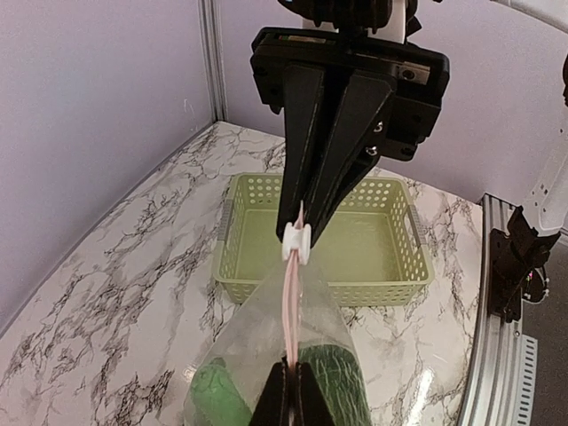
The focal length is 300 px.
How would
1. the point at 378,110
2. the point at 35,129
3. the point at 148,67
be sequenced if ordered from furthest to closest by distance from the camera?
the point at 148,67
the point at 35,129
the point at 378,110

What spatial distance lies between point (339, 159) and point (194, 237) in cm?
43.6

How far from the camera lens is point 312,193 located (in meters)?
0.123

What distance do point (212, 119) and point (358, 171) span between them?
731mm

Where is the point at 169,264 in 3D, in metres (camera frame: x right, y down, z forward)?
(-0.201, 0.076, 0.469)

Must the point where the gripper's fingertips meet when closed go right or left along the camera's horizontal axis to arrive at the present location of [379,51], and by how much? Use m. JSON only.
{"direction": "right", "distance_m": 0.043}

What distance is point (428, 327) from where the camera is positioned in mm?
401

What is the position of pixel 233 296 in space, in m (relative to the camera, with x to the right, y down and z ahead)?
(-0.078, 0.109, 0.406)

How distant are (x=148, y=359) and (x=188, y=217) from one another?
27.0cm

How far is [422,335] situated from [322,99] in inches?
15.49

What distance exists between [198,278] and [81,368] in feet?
0.800

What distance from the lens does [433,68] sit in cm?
12.2

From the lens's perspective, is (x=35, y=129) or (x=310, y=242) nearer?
(x=310, y=242)

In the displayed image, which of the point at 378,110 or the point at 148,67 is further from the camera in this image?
the point at 148,67

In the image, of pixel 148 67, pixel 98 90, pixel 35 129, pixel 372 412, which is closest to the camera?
pixel 372 412

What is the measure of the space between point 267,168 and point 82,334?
0.484 metres

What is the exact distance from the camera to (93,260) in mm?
467

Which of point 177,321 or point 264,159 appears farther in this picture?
point 264,159

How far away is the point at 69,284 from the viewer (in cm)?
43.1

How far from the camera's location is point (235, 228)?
0.474m

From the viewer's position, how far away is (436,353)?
372mm

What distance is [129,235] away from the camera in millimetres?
508

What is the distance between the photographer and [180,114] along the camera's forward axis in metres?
0.671

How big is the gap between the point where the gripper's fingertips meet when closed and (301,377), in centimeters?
1.5

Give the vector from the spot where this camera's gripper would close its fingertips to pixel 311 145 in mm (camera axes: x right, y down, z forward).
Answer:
(9, -84, 33)

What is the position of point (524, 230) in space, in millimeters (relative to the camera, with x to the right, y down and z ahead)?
(357, 17, 360)

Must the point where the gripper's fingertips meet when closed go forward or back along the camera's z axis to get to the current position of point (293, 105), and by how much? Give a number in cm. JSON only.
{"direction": "forward", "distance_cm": 3.4}
